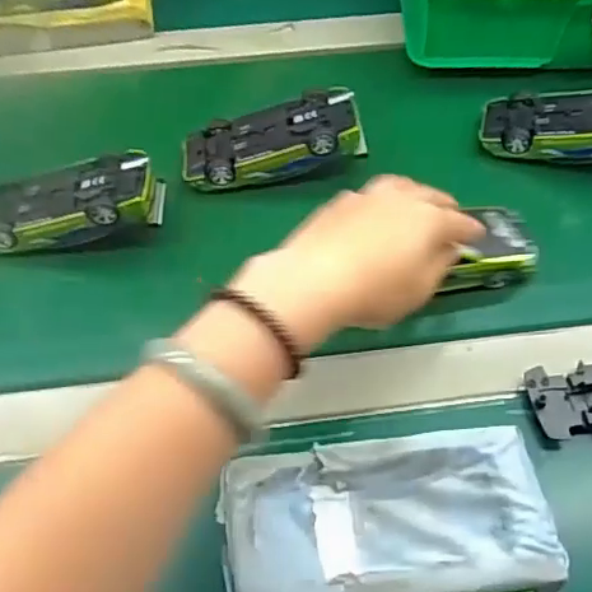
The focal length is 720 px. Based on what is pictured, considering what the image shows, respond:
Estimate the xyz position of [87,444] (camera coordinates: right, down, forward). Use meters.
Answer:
(-0.082, 0.059, 0.285)

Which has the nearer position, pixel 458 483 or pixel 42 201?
pixel 458 483

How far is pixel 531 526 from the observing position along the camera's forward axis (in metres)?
0.35

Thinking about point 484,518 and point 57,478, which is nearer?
point 57,478

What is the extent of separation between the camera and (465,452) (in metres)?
0.38

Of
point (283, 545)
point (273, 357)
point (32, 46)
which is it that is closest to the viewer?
point (273, 357)

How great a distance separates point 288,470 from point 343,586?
6.2cm

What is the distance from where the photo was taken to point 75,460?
28.1 centimetres

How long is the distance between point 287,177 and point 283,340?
237 mm

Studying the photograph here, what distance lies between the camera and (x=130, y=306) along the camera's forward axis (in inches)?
20.67

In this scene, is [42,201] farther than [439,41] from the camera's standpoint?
No

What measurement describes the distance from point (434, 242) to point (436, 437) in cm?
10.3

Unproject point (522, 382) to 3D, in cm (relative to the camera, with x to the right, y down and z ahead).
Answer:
(13.4, 5.1, 42.3)

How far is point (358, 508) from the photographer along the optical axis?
374 mm

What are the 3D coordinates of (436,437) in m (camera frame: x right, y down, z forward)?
(0.074, 0.075, 0.382)

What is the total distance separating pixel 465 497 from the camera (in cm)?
37.1

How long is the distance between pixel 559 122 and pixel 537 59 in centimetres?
9.1

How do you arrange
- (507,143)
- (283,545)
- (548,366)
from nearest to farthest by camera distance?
(283,545) < (548,366) < (507,143)

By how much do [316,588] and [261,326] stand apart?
5.14 inches

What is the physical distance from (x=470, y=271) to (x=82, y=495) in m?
0.28

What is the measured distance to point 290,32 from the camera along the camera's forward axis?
0.63 meters

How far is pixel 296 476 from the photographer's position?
1.213 ft

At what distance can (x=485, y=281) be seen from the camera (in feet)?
1.54
